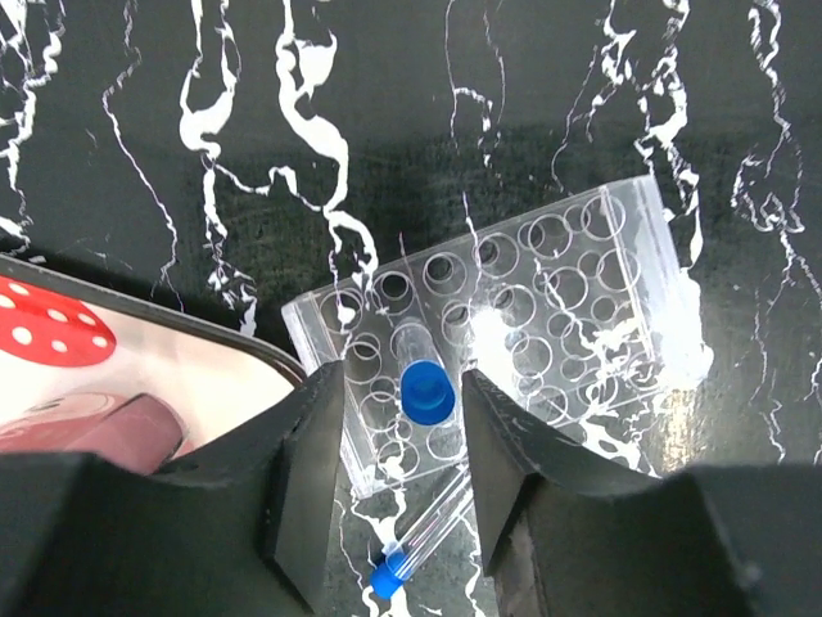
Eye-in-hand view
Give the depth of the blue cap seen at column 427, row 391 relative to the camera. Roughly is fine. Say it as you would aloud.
five inches
